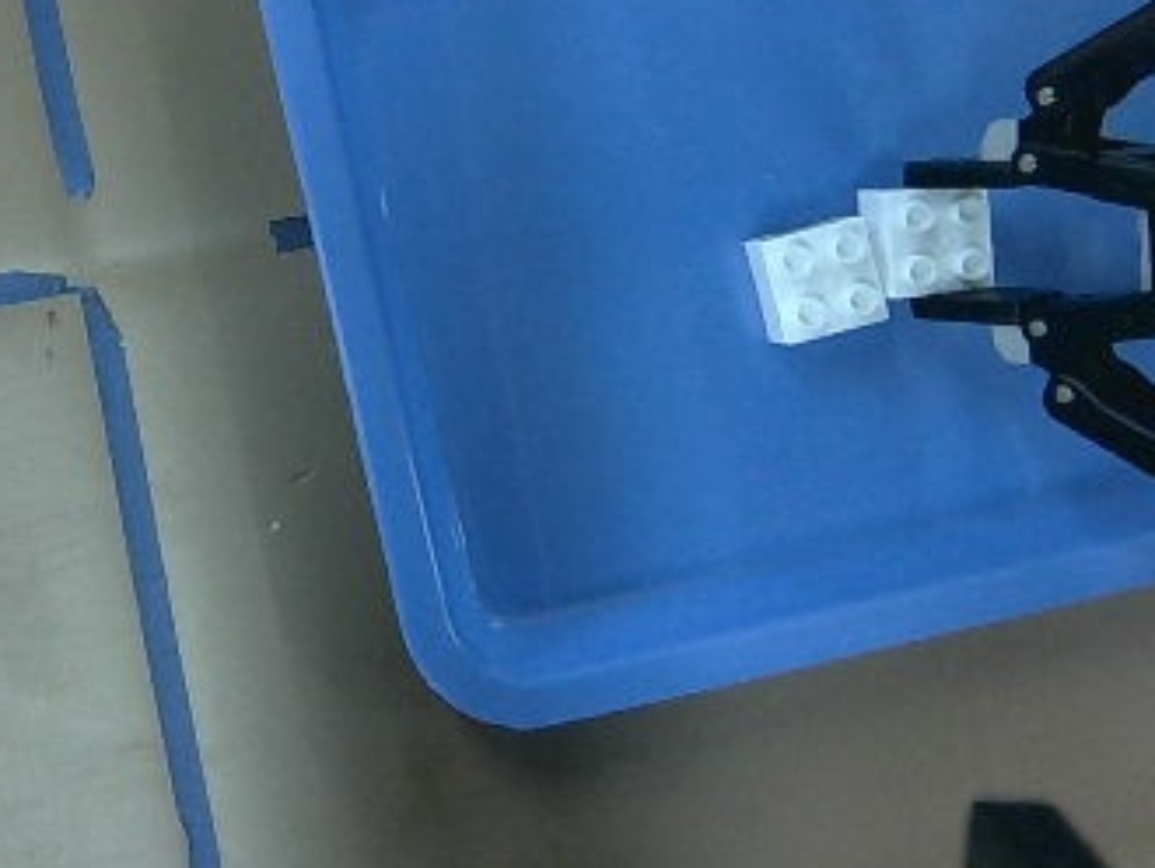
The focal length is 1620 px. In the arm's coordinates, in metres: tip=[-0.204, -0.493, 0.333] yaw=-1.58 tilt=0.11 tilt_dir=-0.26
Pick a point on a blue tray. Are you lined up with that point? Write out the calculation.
Blue tray: at (603, 26)
Going straight down, the gripper lands at: (367, 443)
Offset right in the image ≈ 0.076 m
Offset up in the image ≈ 0.124 m
Image right, in the arm's axes = (cos(yaw), sin(yaw)) = (cos(-1.58), sin(-1.58)) = (-0.009, -1.000)
Image up, in the arm's axes = (-sin(yaw), cos(yaw)) = (1.000, -0.009)
Move = offset right × image right + offset up × image up = 0.076 × (-0.009, -1.000) + 0.124 × (1.000, -0.009) = (0.123, -0.077) m
Target = tip + move = (-0.204, -0.493) + (0.123, -0.077) = (-0.081, -0.570) m
Distance to move = √(0.123² + (-0.077)²) = 0.145 m
Lined up (within 0.02 m)? 0.145 ≥ 0.02, so no
